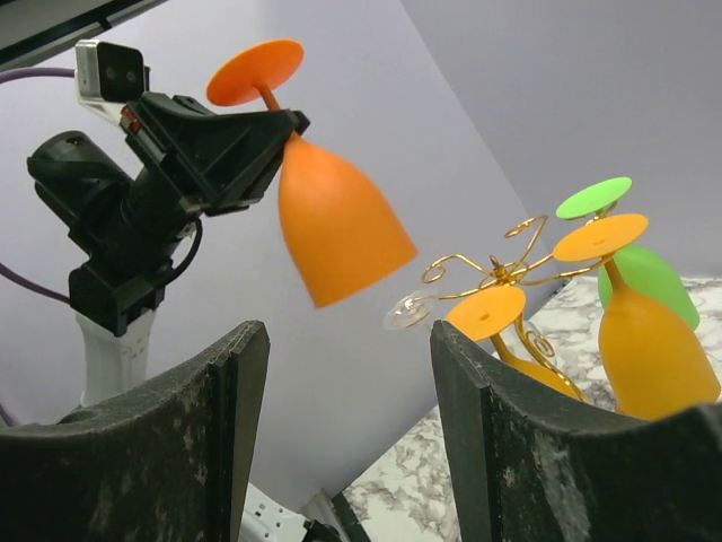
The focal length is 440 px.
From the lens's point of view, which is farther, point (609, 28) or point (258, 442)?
point (258, 442)

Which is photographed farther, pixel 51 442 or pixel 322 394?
pixel 322 394

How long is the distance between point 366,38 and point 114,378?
2.554 feet

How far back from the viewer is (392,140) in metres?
0.919

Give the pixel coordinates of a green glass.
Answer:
(643, 277)

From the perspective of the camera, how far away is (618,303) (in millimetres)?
377

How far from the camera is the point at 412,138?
93.7 cm

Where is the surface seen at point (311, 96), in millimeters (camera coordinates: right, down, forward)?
(-102, -345, 857)

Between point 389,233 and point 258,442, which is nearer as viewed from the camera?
point 389,233

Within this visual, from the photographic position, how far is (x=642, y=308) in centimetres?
36.8

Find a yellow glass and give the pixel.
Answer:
[654,350]

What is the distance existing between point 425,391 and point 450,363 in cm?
88.5

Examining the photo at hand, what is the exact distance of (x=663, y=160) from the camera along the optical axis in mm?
702

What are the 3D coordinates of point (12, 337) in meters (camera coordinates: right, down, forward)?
(-0.556, 0.099, 0.690)

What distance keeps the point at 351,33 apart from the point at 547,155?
46.6cm

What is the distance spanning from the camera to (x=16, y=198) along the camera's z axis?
26.99 inches

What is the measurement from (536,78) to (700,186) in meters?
0.323

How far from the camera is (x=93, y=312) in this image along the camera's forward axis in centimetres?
40.7

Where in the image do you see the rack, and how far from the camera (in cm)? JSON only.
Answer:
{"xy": [496, 269], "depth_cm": 45.9}

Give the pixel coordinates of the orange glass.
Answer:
[339, 220]

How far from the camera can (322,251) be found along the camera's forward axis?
0.283m
